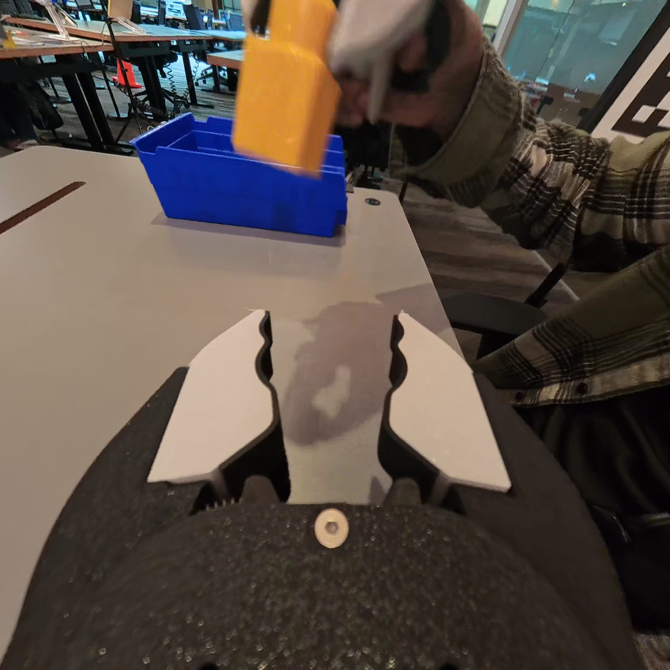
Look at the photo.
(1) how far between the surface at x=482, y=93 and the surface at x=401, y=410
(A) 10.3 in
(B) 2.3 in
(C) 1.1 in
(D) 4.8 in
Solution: (A)
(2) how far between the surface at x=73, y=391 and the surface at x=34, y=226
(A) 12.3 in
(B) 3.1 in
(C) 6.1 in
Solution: (A)
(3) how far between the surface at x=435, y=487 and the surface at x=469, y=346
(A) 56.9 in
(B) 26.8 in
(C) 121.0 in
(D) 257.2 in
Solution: (A)
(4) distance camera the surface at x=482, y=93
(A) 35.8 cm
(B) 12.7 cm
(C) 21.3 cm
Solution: (C)
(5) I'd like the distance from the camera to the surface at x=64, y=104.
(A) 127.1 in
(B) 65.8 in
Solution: (A)
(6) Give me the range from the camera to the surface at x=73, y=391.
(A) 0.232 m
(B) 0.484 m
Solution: (A)
